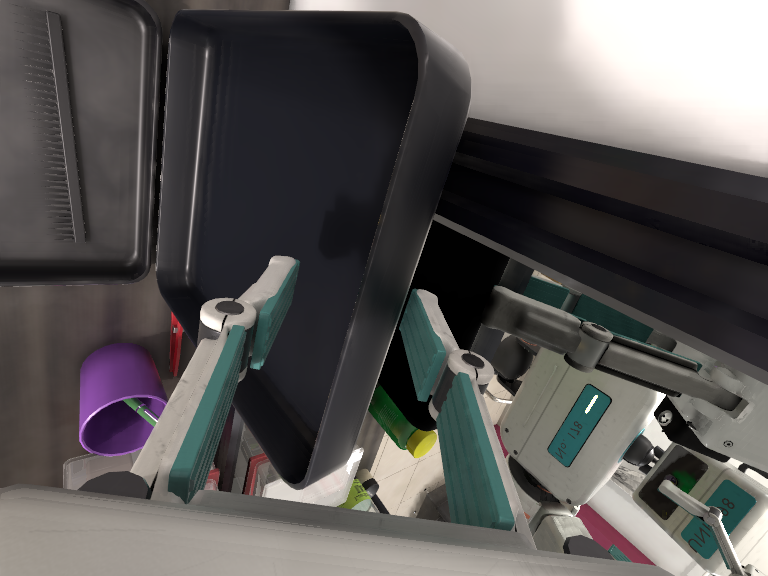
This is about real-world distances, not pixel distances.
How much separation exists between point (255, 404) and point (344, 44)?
9.51 inches

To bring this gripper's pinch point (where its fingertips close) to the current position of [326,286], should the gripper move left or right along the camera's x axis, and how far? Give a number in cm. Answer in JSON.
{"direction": "left", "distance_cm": 2.1}

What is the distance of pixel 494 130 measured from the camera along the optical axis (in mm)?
176

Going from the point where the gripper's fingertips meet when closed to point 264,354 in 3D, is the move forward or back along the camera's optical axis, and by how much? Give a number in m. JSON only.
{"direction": "back", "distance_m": 0.036}

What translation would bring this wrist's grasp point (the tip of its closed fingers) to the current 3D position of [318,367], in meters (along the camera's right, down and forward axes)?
(-0.029, 0.042, 0.075)

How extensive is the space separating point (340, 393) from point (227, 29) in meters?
0.287

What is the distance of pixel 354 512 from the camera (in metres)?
0.057

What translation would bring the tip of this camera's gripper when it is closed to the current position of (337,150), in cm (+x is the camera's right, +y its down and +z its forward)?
(-1.2, -9.2, 4.4)

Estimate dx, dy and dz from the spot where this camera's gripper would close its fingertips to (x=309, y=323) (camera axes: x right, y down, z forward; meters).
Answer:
(-0.035, 0.013, 0.078)

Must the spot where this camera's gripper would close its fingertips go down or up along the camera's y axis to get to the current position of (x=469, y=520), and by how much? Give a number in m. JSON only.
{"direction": "down", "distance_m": 0.046}

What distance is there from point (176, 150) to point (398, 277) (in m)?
0.286

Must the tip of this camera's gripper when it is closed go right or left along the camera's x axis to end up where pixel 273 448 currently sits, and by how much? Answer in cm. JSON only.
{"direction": "left", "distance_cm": 5.8}

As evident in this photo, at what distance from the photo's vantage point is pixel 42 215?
33.8 cm

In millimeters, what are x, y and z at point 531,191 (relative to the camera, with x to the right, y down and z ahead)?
(68, -44, 169)

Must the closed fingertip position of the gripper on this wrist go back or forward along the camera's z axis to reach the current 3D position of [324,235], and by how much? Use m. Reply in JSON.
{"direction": "forward", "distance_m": 0.059}

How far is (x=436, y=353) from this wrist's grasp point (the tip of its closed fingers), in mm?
51

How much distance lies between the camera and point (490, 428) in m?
0.104

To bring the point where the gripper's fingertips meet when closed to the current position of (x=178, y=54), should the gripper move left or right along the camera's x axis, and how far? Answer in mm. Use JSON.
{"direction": "left", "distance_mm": 157}

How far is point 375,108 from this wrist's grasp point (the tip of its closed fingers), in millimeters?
107

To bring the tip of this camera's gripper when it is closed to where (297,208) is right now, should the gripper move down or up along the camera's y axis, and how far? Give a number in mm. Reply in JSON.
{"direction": "up", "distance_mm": 65}
